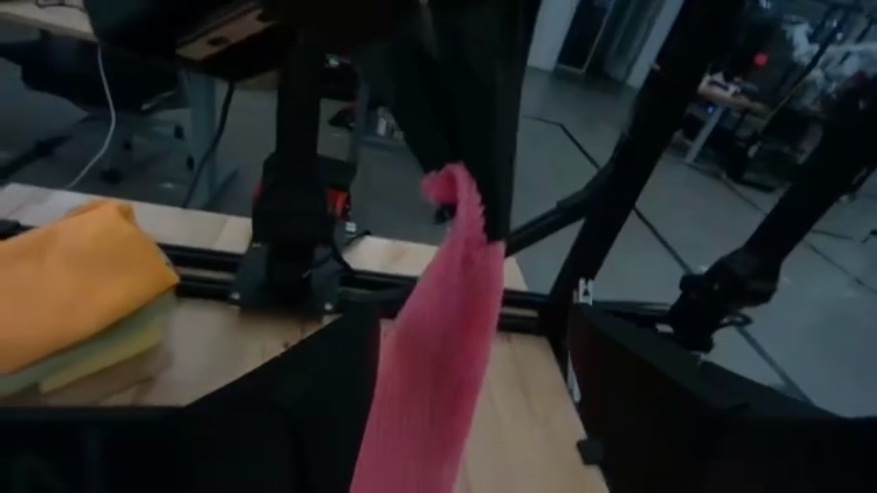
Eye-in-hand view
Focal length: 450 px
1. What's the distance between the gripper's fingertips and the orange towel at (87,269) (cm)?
38.9 cm.
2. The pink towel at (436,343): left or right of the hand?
Left.
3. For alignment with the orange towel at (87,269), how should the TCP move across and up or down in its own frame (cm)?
Left 30.0 cm and down 8.0 cm.
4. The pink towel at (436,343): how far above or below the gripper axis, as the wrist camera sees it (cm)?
Down 1.1 cm.
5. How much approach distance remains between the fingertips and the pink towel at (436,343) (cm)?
1.2 cm.
